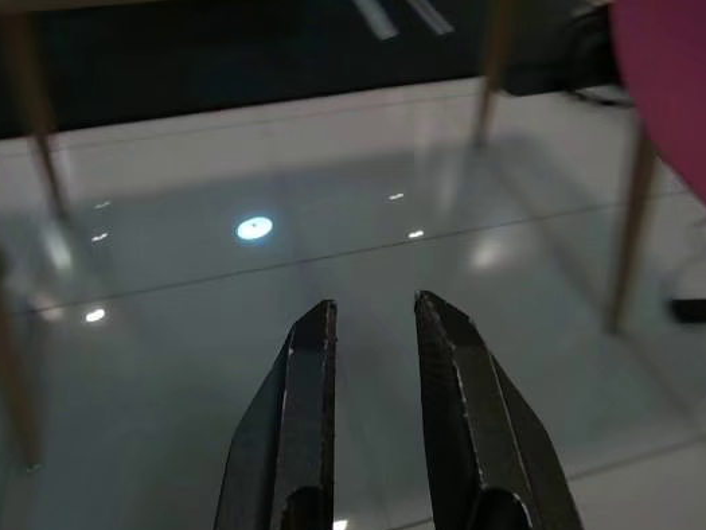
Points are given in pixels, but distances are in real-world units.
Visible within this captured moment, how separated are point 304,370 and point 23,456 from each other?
92.0cm

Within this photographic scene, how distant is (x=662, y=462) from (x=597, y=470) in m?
0.10

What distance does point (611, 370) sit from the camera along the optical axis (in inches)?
37.36

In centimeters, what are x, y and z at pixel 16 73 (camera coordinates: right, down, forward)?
(-56.9, -32.5, 89.5)

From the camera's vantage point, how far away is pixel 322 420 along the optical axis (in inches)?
2.92

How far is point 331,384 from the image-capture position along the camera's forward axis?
8.2 centimetres

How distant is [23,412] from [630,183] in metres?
0.95

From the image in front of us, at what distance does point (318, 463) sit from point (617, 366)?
1005mm

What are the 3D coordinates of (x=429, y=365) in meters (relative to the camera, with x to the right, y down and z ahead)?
(0.013, 0.017, 0.093)

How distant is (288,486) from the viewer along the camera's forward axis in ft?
0.22

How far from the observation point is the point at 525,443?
0.240 feet

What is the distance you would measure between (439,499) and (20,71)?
1060 mm

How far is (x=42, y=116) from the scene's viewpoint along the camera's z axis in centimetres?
97.6

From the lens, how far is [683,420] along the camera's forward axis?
0.89 meters

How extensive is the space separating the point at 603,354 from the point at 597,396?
0.282ft

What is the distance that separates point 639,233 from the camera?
2.846 feet

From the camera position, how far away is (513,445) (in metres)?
0.07

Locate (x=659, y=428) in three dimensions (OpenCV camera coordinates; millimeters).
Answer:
(479, 255, 883)
